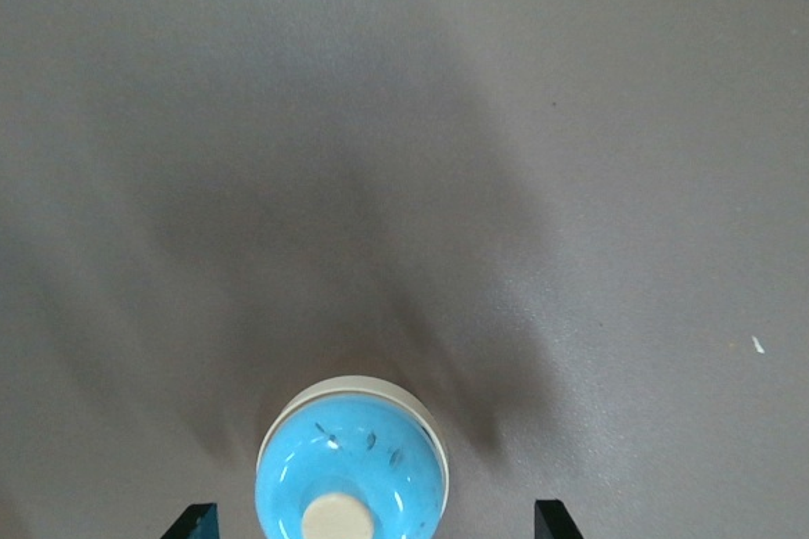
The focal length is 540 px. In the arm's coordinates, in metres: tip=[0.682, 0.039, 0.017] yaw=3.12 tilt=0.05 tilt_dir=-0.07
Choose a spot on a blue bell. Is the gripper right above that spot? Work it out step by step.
Blue bell: at (352, 482)
Spot straight below the gripper: (376, 510)
Gap right in the image ≈ -0.005 m
Gap up in the image ≈ 0.016 m
Image right, in the arm's axes = (cos(yaw), sin(yaw)) = (cos(3.12), sin(3.12)) = (-1.000, 0.022)
Image up, in the arm's axes = (-sin(yaw), cos(yaw)) = (-0.022, -1.000)
Move = gap right · image right + gap up · image up = -0.005 · (-1.000, 0.022) + 0.016 · (-0.022, -1.000) = (0.005, -0.016) m
New position = tip + move = (0.682, 0.039) + (0.005, -0.016) = (0.687, 0.023) m
Distance to move = √(0.005² + (-0.016)²) = 0.017 m
Lined up (within 0.02 m)? 0.017 < 0.02, so yes
